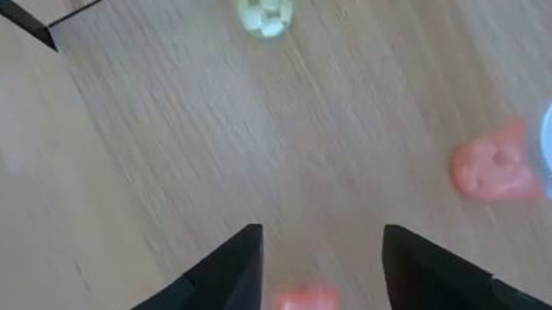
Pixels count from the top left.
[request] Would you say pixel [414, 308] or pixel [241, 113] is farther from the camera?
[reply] pixel [241, 113]
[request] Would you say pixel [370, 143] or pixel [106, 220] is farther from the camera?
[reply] pixel [106, 220]
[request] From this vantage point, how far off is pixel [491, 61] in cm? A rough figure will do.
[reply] 15 cm
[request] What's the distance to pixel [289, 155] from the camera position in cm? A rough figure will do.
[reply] 15 cm
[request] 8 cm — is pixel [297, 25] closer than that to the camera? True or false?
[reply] false
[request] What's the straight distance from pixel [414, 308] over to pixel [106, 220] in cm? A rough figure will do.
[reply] 27 cm
